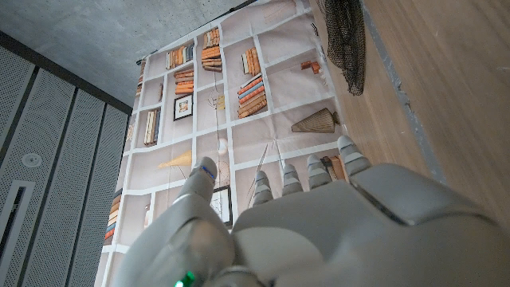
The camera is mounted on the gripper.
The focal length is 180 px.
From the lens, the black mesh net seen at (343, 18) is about 32 cm away.
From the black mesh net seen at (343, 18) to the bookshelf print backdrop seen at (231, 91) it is 43 cm.
